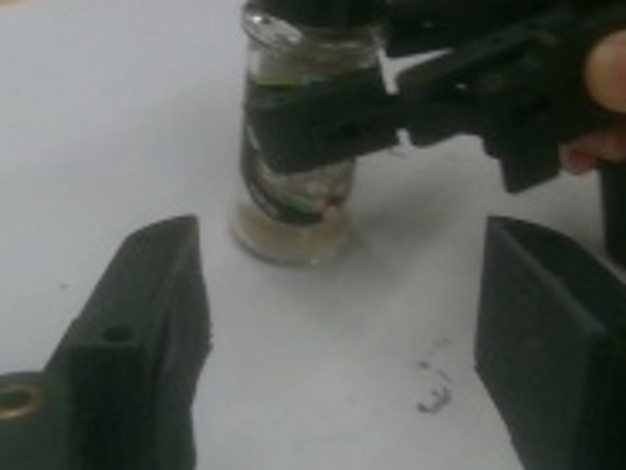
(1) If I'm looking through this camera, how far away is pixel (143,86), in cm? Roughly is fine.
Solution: Around 33 cm
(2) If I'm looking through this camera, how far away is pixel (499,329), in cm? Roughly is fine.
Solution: Around 10 cm
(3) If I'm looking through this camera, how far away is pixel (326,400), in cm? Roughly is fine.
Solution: Around 20 cm
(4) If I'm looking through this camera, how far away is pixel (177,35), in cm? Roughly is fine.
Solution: Around 38 cm
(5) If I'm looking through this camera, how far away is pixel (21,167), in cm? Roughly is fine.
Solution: Around 27 cm
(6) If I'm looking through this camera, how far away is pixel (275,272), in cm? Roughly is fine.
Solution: Around 24 cm
